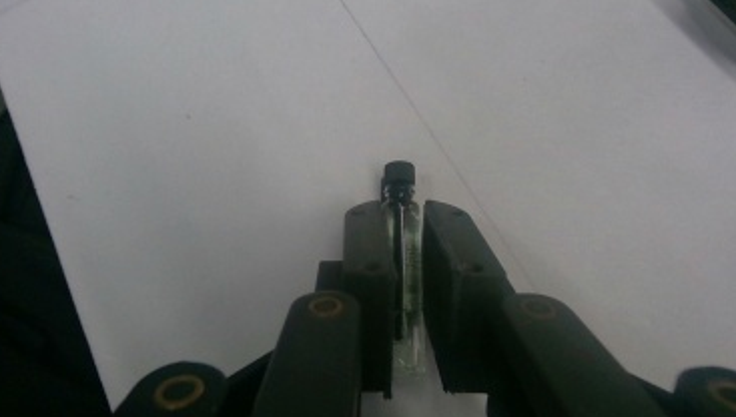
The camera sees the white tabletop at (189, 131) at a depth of 128 millimeters.
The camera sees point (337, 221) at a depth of 117 millimeters.
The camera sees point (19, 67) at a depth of 138 millimeters.
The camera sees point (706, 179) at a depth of 113 millimeters.
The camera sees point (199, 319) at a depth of 113 millimeters.
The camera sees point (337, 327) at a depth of 65 millimeters.
